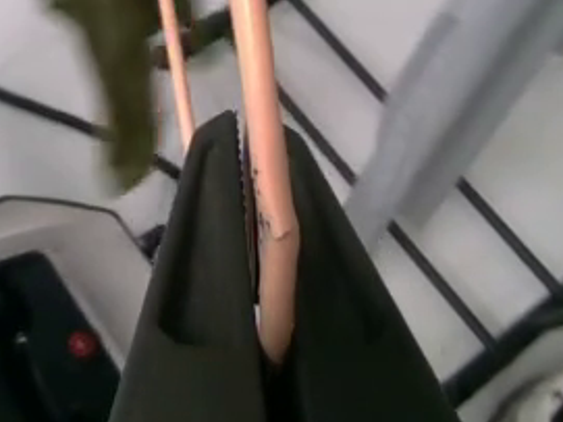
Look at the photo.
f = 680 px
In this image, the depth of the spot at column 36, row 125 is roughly 45.1 in.
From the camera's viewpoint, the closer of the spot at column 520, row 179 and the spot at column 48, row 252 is the spot at column 48, row 252.
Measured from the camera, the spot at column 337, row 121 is 47.5 in away.
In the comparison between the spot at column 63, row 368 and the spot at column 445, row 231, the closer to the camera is the spot at column 63, row 368.
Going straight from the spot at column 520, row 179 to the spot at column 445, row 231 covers 6.5 in.
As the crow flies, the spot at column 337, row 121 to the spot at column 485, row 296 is 14.7 in.
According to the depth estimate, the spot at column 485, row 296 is 44.6 in from the camera.
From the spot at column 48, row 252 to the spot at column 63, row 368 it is 5.7 in.
